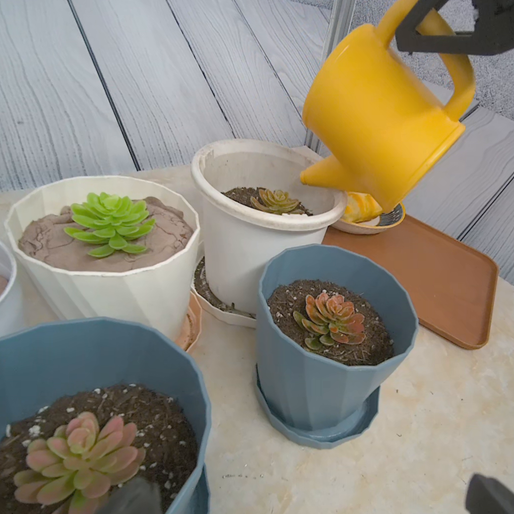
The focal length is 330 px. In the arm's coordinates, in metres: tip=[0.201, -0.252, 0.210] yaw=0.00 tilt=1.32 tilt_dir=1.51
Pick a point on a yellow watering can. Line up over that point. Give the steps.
Yellow watering can: at (376, 133)
Where the gripper would land: below the picture
Gap right in the picture ≈ 0.056 m
Gap up in the picture ≈ 0.255 m
Picture right, in the arm's axes = (cos(yaw), sin(yaw)) = (cos(0.00), sin(0.00)) = (1.000, 0.000)
Picture up, in the arm's axes = (-sin(yaw), cos(yaw)) = (0.000, 1.000)
Move = gap right · picture right + gap up · picture up = 0.056 · (1.000, 0.000) + 0.255 · (0.000, 1.000) = (0.056, 0.255) m
Target = tip + move = (0.201, -0.252) + (0.056, 0.255) = (0.257, 0.003) m
Length of the move = √(0.056² + 0.255²) = 0.261 m
Lined up to begin with (within 0.02 m)? 0.261 ≥ 0.02, so no
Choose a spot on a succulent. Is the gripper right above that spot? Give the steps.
Succulent: at (275, 200)
Where the gripper would land: below the picture
Gap right in the picture ≈ -0.012 m
Gap up in the picture ≈ 0.312 m
Picture right, in the arm's axes = (cos(yaw), sin(yaw)) = (cos(0.00), sin(0.00)) = (1.000, 0.000)
Picture up, in the arm's axes = (-sin(yaw), cos(yaw)) = (0.000, 1.000)
Move = gap right · picture right + gap up · picture up = -0.012 · (1.000, 0.000) + 0.312 · (0.000, 1.000) = (-0.012, 0.312) m
Target = tip + move = (0.201, -0.252) + (-0.012, 0.312) = (0.189, 0.060) m
Length of the move = √((-0.012)² + 0.312²) = 0.312 m
Lined up (within 0.02 m)? 0.312 ≥ 0.02, so no
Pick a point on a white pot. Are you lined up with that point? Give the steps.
White pot: at (252, 252)
Where the gripper would land: below the picture
Gap right in the picture ≈ -0.026 m
Gap up in the picture ≈ 0.242 m
Picture right, in the arm's axes = (cos(yaw), sin(yaw)) = (cos(0.00), sin(0.00)) = (1.000, 0.000)
Picture up, in the arm's axes = (-sin(yaw), cos(yaw)) = (0.000, 1.000)
Move = gap right · picture right + gap up · picture up = -0.026 · (1.000, 0.000) + 0.242 · (0.000, 1.000) = (-0.026, 0.242) m
Target = tip + move = (0.201, -0.252) + (-0.026, 0.242) = (0.175, -0.010) m
Length of the move = √((-0.026)² + 0.242²) = 0.243 m
Lined up (within 0.02 m)? 0.243 ≥ 0.02, so no
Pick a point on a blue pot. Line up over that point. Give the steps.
Blue pot: at (22, 386)
Where the gripper would land: below the picture
Gap right in the picture ≈ -0.142 m
Gap up in the picture ≈ 0.074 m
Picture right, in the arm's axes = (cos(yaw), sin(yaw)) = (cos(0.00), sin(0.00)) = (1.000, 0.000)
Picture up, in the arm's axes = (-sin(yaw), cos(yaw)) = (0.000, 1.000)
Move = gap right · picture right + gap up · picture up = -0.142 · (1.000, 0.000) + 0.074 · (0.000, 1.000) = (-0.142, 0.074) m
Target = tip + move = (0.201, -0.252) + (-0.142, 0.074) = (0.059, -0.178) m
Length of the move = √((-0.142)² + 0.074²) = 0.160 m
Lined up to begin with (within 0.02 m)? 0.160 ≥ 0.02, so no
